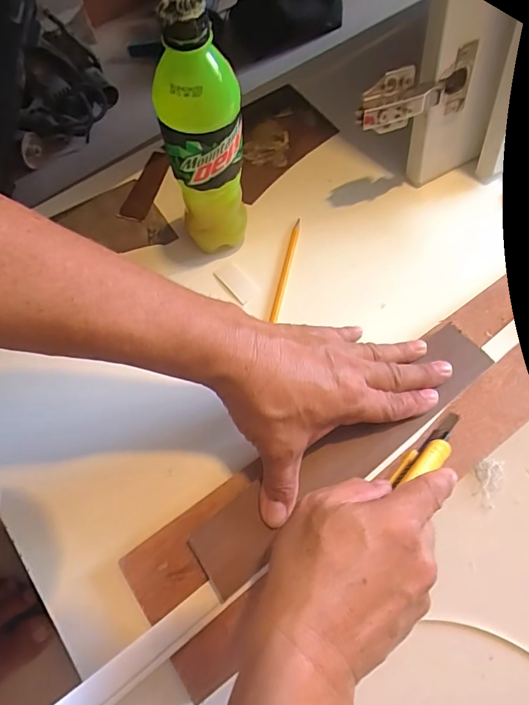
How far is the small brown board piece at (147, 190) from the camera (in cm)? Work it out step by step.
Edge pixels: (164, 151), (125, 218)
Real span ≈ 8.7 cm
Span in the image = √((164 − 125)² + (218 − 151)²) = 78 px
Focal length ≈ 450 px
Depth = focal length × real span / span in the image = 450 × 8.7 / 78 = 50.2 cm
